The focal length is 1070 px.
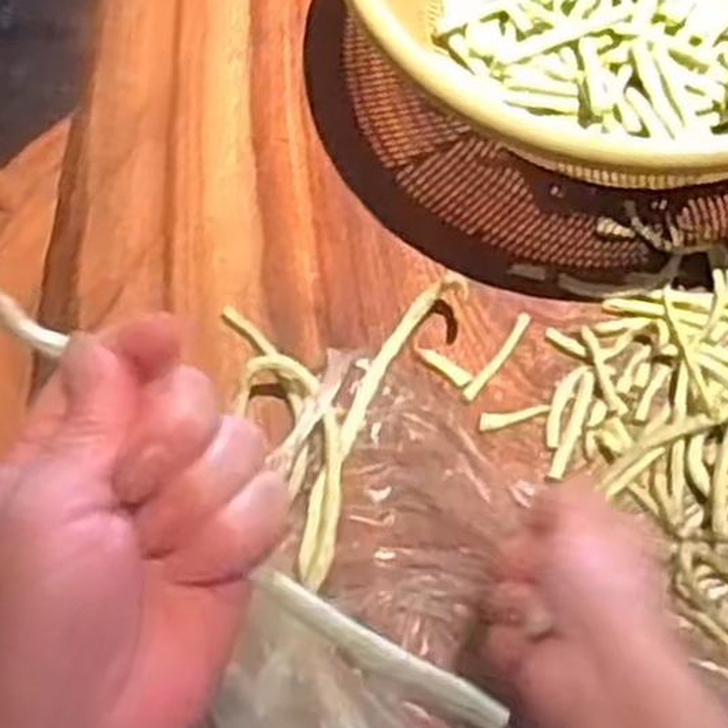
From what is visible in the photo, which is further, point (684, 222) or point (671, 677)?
point (684, 222)

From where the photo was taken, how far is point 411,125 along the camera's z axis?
601 mm

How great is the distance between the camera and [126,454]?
29.1cm

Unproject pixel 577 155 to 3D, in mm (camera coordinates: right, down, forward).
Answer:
(105, -102, 511)

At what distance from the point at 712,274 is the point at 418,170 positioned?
172mm

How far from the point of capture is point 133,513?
298 millimetres

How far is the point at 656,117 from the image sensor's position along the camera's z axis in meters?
0.52

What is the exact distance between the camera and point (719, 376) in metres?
0.51

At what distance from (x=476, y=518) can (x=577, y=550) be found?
0.12m

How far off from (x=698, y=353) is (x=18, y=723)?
35.1cm

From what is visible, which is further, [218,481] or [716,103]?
[716,103]

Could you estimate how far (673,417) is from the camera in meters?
0.51

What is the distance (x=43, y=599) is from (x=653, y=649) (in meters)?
0.20

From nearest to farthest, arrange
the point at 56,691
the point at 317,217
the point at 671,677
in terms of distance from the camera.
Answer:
the point at 56,691, the point at 671,677, the point at 317,217

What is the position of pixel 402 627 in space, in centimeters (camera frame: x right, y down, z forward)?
(2.0, 11.8, 51.3)

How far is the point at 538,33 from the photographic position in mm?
570

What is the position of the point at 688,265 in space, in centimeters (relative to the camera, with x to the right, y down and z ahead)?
(17.0, -5.1, 54.4)

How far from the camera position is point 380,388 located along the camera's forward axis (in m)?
0.55

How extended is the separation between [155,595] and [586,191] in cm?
35.7

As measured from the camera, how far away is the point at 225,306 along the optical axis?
1.909 feet

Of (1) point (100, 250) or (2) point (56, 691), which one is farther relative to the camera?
(1) point (100, 250)

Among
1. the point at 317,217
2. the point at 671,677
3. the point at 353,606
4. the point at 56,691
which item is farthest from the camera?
the point at 317,217

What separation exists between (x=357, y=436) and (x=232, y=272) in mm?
117
